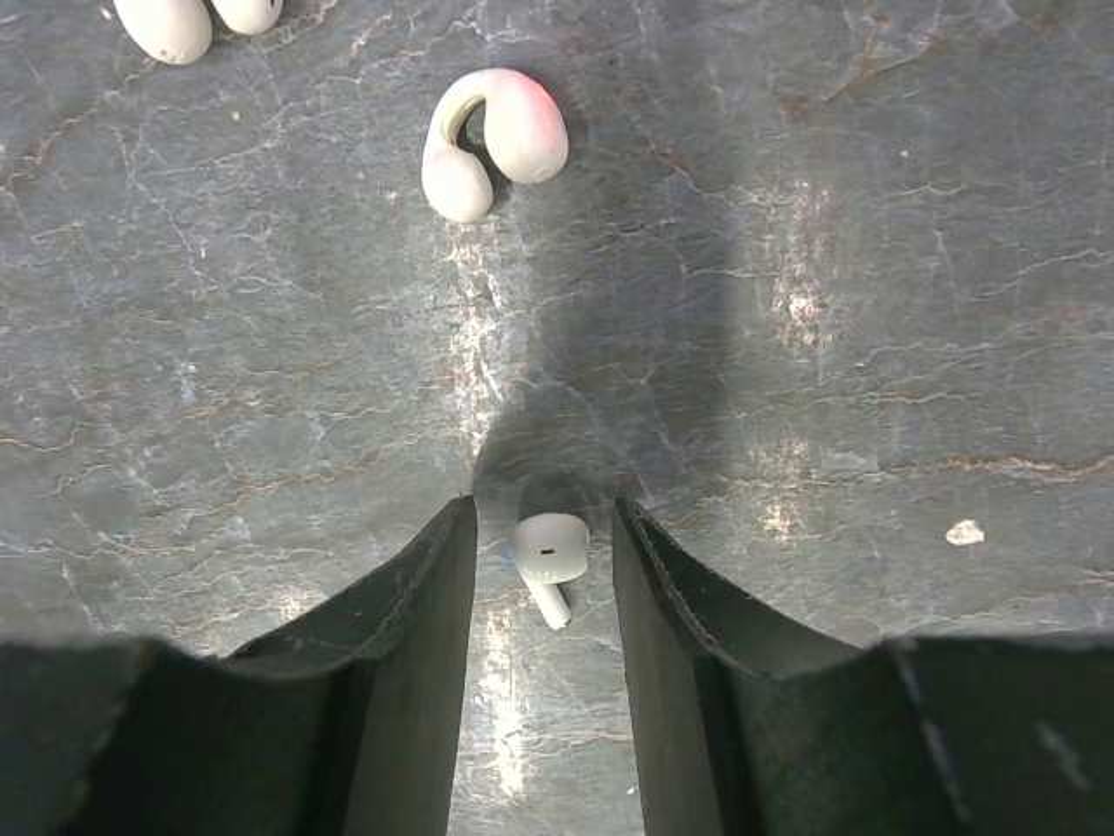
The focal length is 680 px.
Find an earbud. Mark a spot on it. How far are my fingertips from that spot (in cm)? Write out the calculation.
Where the fingertips would meet: at (545, 514), depth ≈ 14.9 cm
Earbud: at (524, 126), depth ≈ 11.2 cm
Forward = object depth - fingertip depth = 11.2 - 14.9 = -3.7 cm
Right of the fingertips ≈ -0.3 cm
Down from the fingertips ≈ -6.9 cm
Distance = √(forward² + right² + down²) = √((-3.7)² + (-0.3)² + (-6.9)²) = 7.8 cm
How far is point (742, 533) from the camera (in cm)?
14.9
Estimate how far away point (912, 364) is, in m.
0.130
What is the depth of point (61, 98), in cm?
13.5
